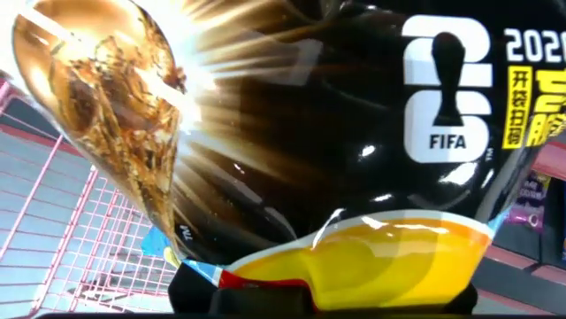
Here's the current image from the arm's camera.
How much distance separates the camera from the spot at pixel <546, 264>? [centimeters]
70.6 cm.
Find the distance between the spot at pixel <537, 204> and the camera. [centimeters]
73.7 cm.
Which sits closer to the camera, the spot at pixel <544, 181> or the spot at pixel <489, 286>, in this frame?
The spot at pixel <544, 181>.
The spot at pixel <489, 286> is how far from the spot at pixel <544, 181>? [centimeters]
42.3 cm.
